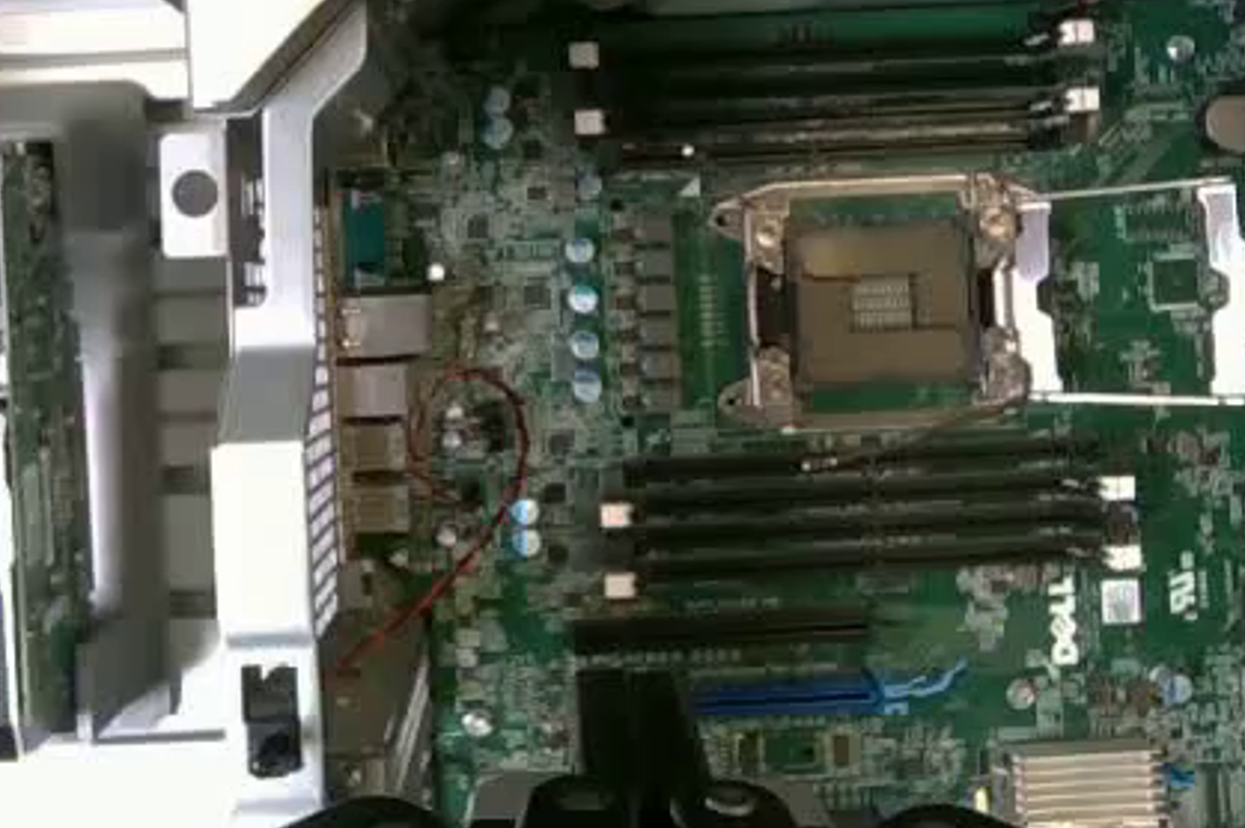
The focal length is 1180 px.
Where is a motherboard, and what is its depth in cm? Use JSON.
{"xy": [802, 364], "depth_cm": 35.7}
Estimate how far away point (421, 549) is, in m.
0.356
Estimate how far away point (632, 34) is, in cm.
36.1
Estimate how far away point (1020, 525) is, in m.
0.353
